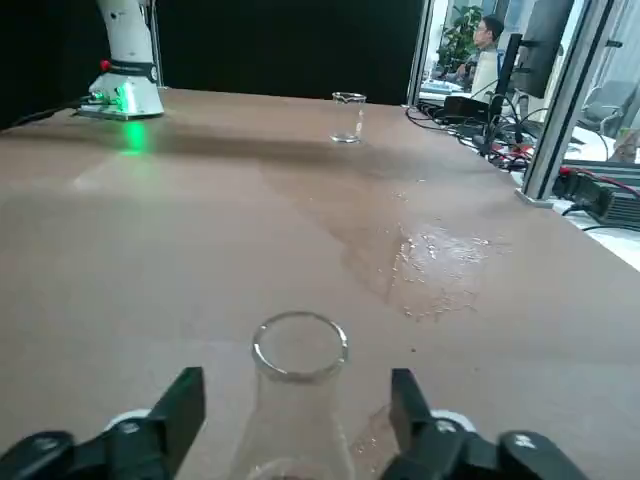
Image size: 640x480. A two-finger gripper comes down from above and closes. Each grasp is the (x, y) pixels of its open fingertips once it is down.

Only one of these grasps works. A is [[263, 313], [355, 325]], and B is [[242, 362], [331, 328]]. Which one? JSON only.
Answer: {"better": "B", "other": "slips"}

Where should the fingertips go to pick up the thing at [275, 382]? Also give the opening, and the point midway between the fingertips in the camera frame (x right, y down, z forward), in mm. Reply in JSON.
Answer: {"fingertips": [[241, 369], [353, 377]], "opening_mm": 90, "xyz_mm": [-19, 106, 310]}

